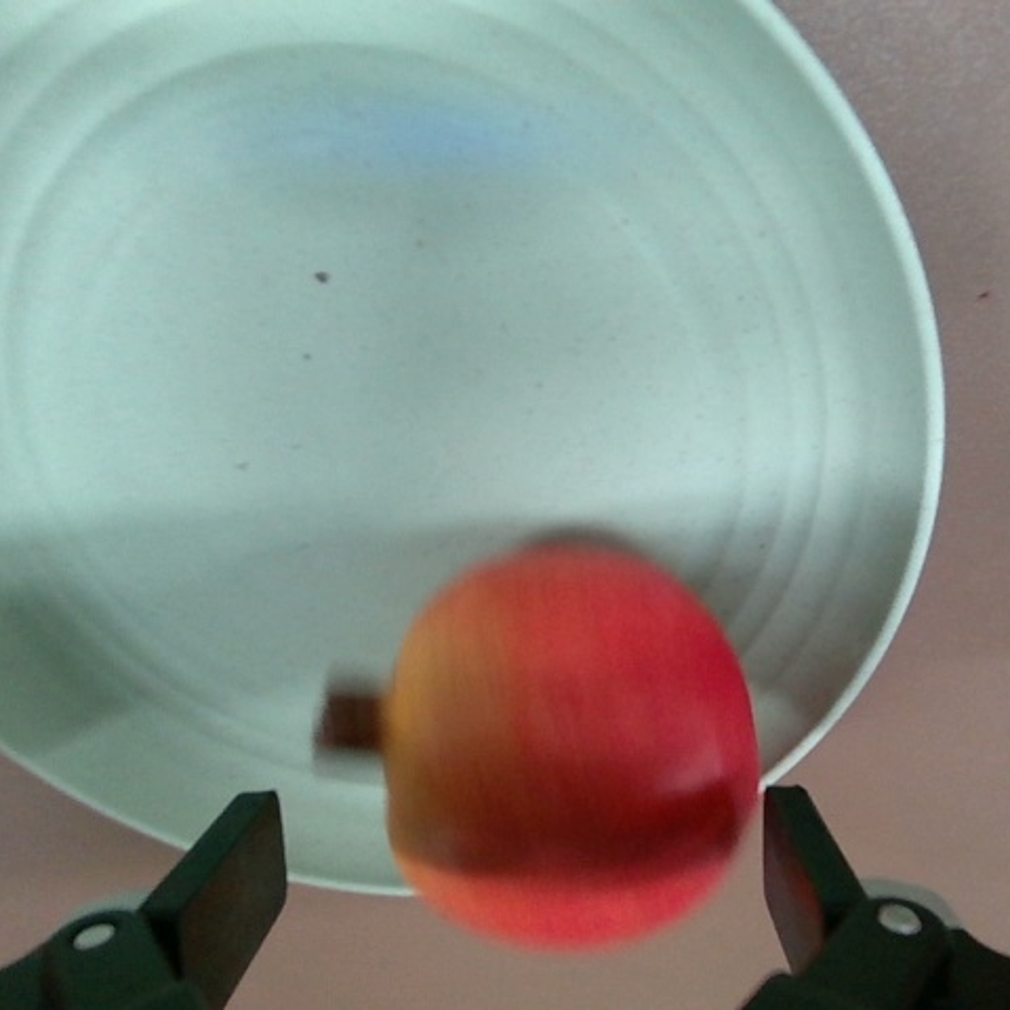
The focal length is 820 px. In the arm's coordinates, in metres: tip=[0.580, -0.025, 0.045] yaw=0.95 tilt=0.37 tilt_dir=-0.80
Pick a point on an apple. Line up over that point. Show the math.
Apple: pixel (569, 752)
Going straight down, the gripper lands at: (523, 804)
Gap right in the image ≈ 0.010 m
Gap up in the image ≈ 0.028 m
Image right, in the arm's axes = (cos(yaw), sin(yaw)) = (cos(0.95), sin(0.95)) = (0.582, 0.813)
Image up, in the arm's axes = (-sin(yaw), cos(yaw)) = (-0.813, 0.582)
Move = gap right · image right + gap up · image up = 0.010 · (0.582, 0.813) + 0.028 · (-0.813, 0.582) = (-0.017, 0.024) m
Target = tip + move = (0.580, -0.025) + (-0.017, 0.024) = (0.563, -0.001) m
Length of the move = √((-0.017)² + 0.024²) = 0.029 m
Already lined up (within 0.02 m)? 0.029 ≥ 0.02, so no
